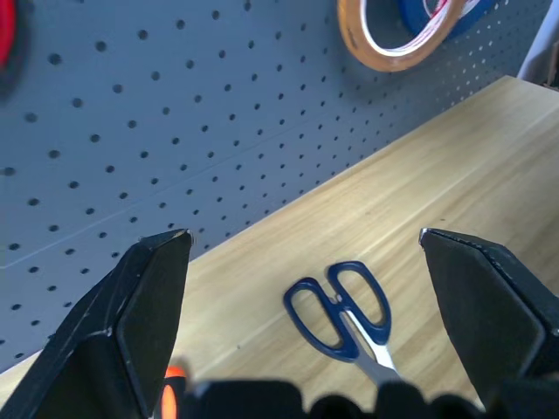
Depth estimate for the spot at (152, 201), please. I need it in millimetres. 267 millimeters, roughly.
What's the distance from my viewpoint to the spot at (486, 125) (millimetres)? Looks like 467 millimeters.
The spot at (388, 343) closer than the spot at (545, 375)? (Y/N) N
